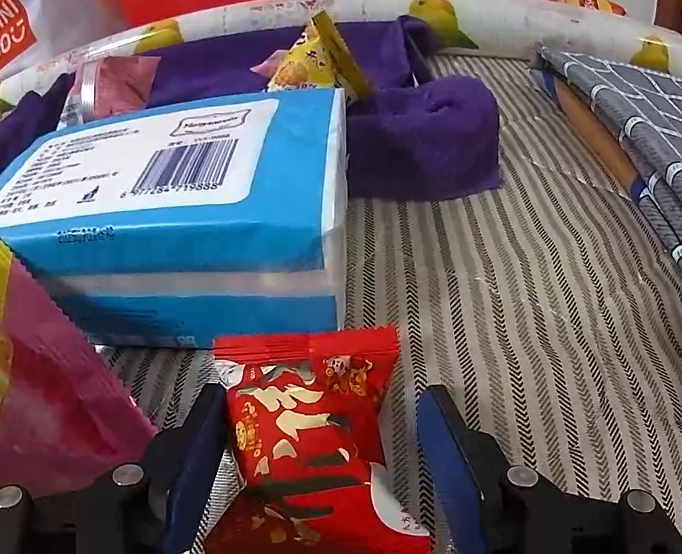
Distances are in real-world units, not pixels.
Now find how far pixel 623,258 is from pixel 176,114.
Approx. 19.9 centimetres
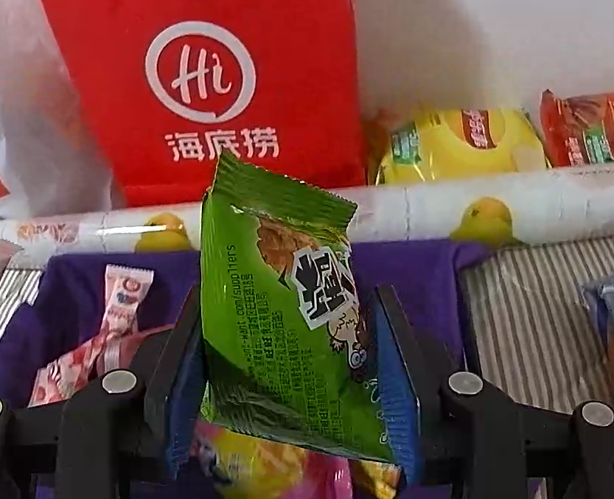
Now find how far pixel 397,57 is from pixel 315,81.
Approx. 14.2 centimetres
